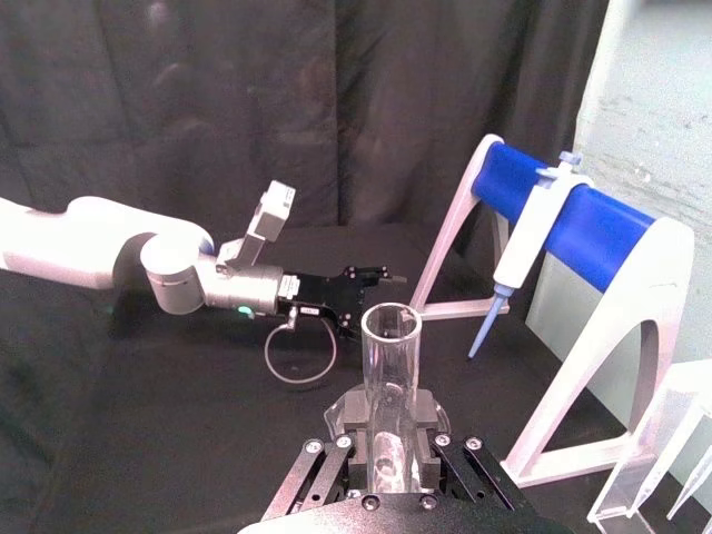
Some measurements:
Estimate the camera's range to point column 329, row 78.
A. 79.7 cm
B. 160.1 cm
A
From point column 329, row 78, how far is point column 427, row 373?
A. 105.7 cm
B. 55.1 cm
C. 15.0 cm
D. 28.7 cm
B
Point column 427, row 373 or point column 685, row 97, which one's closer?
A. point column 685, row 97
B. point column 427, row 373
B
